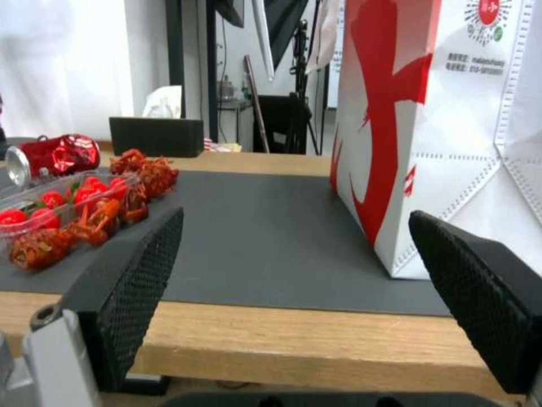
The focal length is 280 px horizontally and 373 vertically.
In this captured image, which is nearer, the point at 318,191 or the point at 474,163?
the point at 474,163

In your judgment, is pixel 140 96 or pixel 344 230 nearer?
pixel 344 230

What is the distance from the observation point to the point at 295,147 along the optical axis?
249.1 centimetres

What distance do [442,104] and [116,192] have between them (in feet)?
1.362

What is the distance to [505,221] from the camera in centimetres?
26.5

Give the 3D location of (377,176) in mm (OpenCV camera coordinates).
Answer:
(118, -25, 306)

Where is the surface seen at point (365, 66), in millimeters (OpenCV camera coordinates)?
(113, -127, 332)

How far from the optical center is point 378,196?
307 millimetres

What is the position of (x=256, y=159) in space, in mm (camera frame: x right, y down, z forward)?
(-43, -97, 772)

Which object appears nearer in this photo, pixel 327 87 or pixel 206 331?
pixel 206 331

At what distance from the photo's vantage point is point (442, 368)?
0.193 metres

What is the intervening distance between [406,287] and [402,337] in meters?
0.064

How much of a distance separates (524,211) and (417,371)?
0.177 meters

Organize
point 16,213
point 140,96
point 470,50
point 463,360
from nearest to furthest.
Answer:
point 463,360, point 470,50, point 16,213, point 140,96

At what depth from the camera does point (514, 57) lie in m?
0.234

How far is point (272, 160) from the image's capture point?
0.763 metres

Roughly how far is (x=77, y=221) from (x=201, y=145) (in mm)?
496

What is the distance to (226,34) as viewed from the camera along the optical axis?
106.17 inches

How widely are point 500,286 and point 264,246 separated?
10.72 inches

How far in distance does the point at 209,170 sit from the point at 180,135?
0.158 metres

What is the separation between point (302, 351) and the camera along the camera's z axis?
8.02 inches

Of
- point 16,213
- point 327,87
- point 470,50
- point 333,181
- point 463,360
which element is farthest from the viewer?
point 327,87

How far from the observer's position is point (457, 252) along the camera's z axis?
0.092m
